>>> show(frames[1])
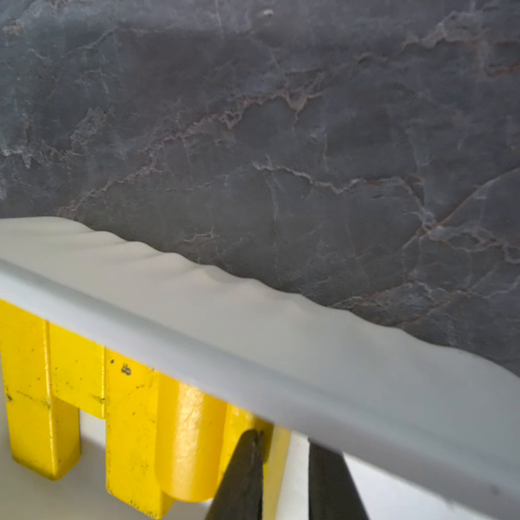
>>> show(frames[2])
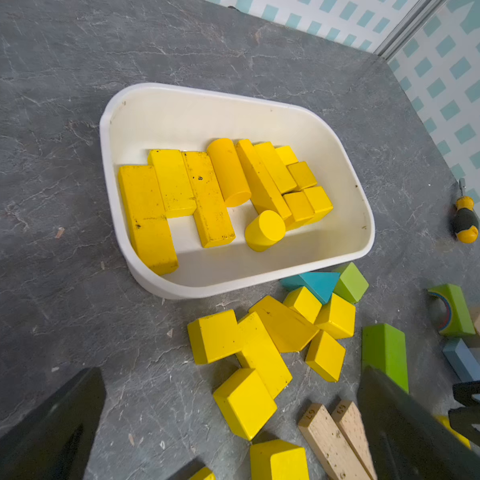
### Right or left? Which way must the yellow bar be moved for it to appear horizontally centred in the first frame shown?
right

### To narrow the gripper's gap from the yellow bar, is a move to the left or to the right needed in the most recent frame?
left

